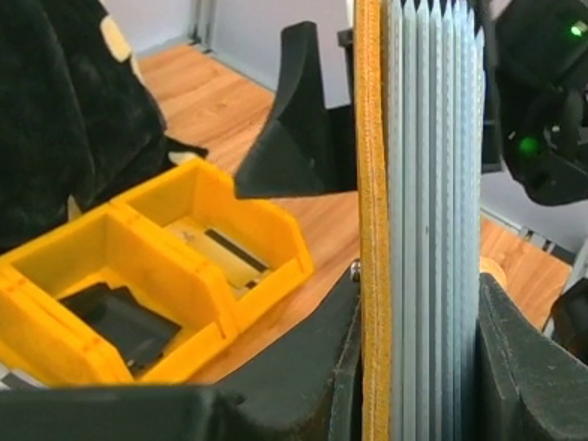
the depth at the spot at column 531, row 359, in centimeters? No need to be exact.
9 centimeters.

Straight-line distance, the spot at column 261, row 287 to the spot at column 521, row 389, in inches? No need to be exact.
24 inches.

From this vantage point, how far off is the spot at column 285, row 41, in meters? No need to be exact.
0.38 meters.

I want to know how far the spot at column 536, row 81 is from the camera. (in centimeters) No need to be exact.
38 centimeters.

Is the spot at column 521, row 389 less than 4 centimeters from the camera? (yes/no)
No.

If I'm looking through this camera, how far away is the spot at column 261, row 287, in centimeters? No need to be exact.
68 centimeters.

